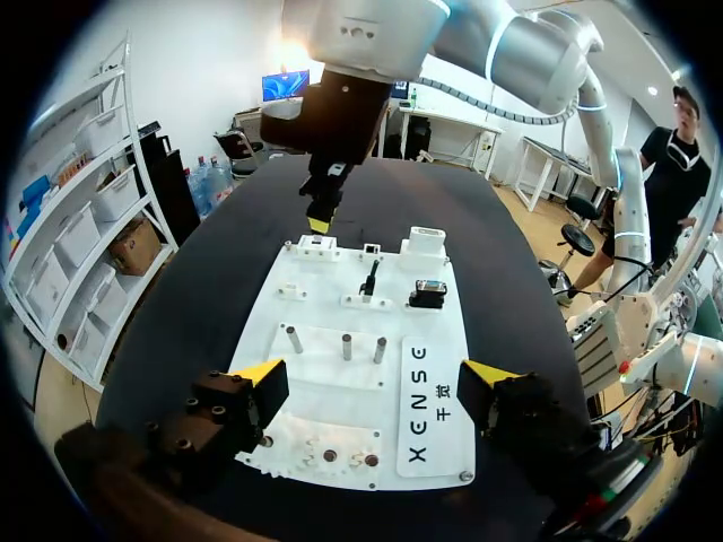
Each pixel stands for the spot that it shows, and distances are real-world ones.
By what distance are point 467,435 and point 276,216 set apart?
1.483ft

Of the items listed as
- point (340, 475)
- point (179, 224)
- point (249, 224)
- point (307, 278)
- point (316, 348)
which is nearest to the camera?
point (340, 475)

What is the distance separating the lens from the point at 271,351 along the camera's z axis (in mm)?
224

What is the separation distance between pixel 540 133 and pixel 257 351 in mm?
3403

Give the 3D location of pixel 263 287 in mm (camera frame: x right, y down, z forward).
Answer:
(-143, 15, 290)

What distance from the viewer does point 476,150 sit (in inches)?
95.30

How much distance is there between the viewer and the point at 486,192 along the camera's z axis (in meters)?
0.588

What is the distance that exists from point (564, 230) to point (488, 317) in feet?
5.137

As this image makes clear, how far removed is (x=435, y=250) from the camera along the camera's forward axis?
0.304 m

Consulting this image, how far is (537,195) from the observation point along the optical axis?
206.2 centimetres

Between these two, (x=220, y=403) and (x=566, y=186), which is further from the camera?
(x=566, y=186)

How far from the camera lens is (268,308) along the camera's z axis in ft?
0.876

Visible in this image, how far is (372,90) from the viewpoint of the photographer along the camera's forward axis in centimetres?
13.9

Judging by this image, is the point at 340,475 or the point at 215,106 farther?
the point at 215,106

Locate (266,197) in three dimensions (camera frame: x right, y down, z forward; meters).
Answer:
(-0.238, -0.177, 0.474)

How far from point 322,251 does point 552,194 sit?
3.628 m

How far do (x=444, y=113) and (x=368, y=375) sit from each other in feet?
9.259

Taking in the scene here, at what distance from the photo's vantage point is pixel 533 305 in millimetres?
302

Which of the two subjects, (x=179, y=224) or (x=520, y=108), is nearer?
(x=179, y=224)

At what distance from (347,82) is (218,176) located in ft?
6.656

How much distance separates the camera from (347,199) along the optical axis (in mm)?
476

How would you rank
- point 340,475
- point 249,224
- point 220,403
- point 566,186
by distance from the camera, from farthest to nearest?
point 566,186 → point 249,224 → point 340,475 → point 220,403

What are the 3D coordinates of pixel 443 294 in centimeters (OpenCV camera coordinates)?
(7.8, 2.0, 25.3)
